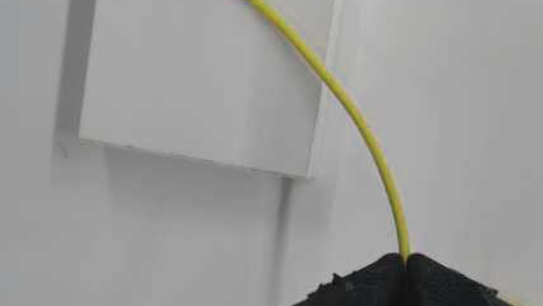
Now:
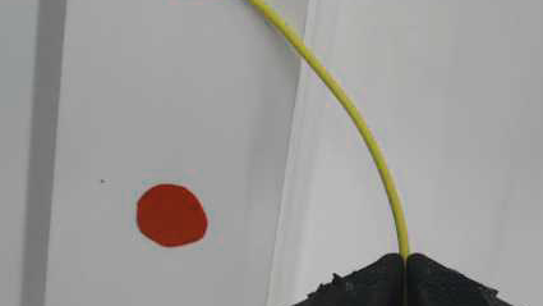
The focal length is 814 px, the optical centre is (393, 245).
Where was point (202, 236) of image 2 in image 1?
out of view
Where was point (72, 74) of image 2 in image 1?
out of view
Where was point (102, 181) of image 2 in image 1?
out of view
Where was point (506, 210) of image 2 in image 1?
out of view
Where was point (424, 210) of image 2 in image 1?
out of view
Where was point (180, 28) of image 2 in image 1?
out of view
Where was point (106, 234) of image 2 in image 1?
out of view
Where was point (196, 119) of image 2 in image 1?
out of view
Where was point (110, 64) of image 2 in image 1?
out of view
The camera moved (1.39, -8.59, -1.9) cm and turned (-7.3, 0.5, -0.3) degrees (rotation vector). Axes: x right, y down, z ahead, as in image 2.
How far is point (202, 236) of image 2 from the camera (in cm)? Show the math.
In image 1: out of view, so can't triangulate
Depth by eye ≈ 20.0 cm
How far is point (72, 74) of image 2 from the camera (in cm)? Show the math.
In image 1: out of view, so can't triangulate
Depth by eye ≈ 19.1 cm
